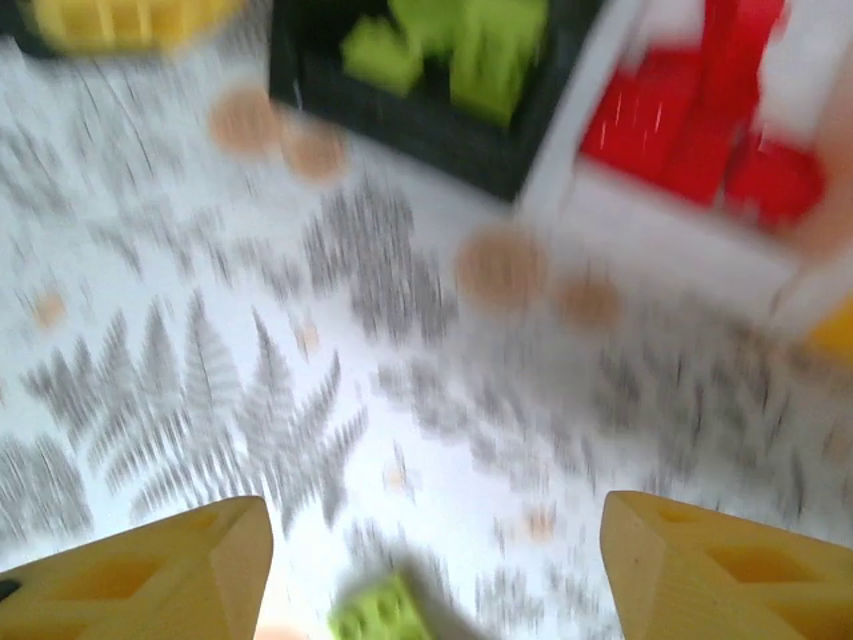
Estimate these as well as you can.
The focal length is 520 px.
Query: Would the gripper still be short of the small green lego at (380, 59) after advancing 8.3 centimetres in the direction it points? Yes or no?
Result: Yes.
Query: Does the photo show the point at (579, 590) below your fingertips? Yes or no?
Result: Yes.
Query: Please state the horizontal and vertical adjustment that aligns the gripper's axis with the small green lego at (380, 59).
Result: Go 2 centimetres left and 8 centimetres up.
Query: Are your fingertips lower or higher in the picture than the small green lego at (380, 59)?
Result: In the picture, the fingertips appear lower than the small green lego at (380, 59).
